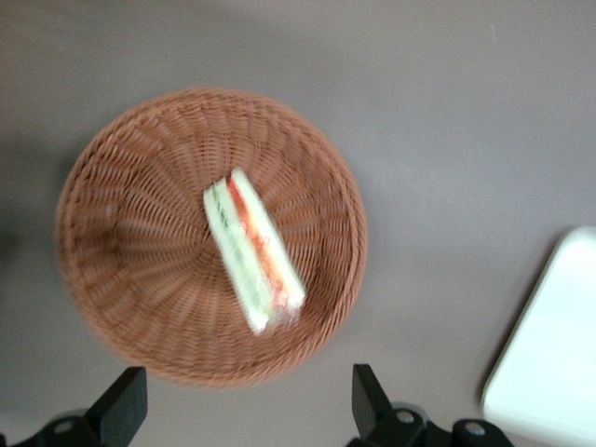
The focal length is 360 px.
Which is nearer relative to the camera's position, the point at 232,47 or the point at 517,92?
the point at 232,47

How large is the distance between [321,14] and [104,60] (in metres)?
0.223

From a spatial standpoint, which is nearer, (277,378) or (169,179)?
(169,179)

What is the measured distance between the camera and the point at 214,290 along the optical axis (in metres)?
0.398

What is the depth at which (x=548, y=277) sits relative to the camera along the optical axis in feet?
1.476

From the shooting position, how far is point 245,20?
0.362 m

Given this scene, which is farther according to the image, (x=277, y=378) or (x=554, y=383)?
(x=554, y=383)

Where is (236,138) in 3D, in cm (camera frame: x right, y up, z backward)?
(-6.6, 9.3, -37.3)

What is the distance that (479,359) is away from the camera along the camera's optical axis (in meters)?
0.467

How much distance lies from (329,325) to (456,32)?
1.117 feet

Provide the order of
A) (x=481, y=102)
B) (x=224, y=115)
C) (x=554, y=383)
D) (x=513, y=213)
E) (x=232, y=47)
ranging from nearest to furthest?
(x=224, y=115) < (x=232, y=47) < (x=481, y=102) < (x=513, y=213) < (x=554, y=383)

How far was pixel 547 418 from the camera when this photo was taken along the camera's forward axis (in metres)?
0.493

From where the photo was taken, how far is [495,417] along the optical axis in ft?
1.589

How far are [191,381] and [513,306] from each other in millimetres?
398

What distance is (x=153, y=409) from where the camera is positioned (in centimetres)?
43.4

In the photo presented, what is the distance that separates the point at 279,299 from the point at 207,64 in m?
0.249

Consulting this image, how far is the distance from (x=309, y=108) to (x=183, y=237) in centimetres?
19.2

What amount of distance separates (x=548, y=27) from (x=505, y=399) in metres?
0.457

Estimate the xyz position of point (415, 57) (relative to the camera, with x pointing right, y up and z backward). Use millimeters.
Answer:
(124, 184, -386)

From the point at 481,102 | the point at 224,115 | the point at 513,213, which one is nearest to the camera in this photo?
the point at 224,115

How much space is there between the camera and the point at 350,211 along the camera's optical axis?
351 millimetres

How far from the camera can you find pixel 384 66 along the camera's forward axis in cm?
38.5

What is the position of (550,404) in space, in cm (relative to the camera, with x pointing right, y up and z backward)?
(34.1, -24.0, -48.9)
